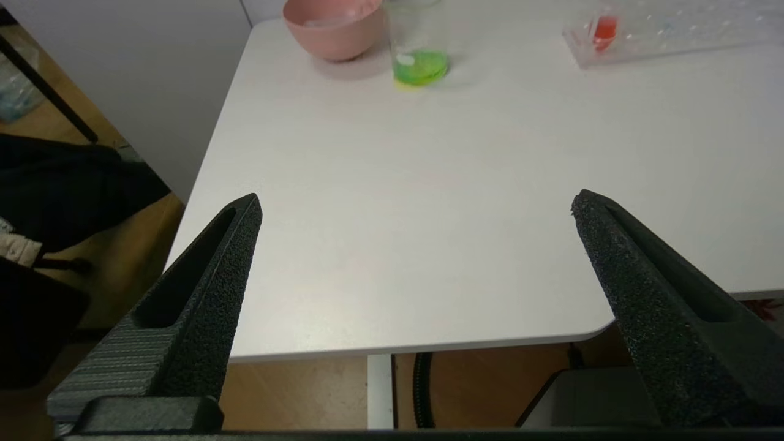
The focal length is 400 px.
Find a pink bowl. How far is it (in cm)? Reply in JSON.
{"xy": [331, 34], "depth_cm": 51.6}
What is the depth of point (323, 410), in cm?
103.3
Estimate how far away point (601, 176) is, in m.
0.40
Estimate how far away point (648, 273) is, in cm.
8.6
